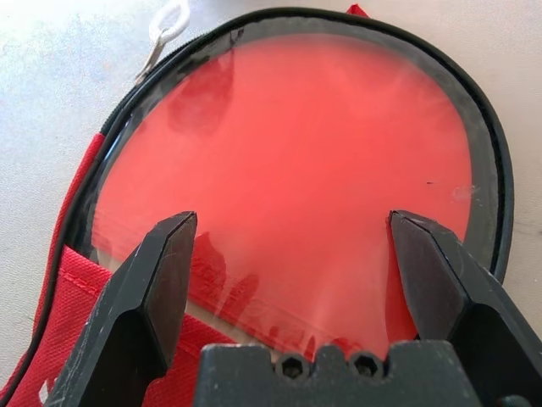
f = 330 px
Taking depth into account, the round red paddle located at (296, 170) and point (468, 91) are 0.091 m apart.
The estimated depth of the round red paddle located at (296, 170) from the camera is 0.148 m.
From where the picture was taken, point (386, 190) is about 0.141 m away.
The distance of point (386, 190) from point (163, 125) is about 0.106 m.
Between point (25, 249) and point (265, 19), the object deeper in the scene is point (265, 19).
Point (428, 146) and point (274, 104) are 0.073 m apart.
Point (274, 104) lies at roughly 0.164 m from the camera.
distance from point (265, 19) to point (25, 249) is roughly 0.169 m
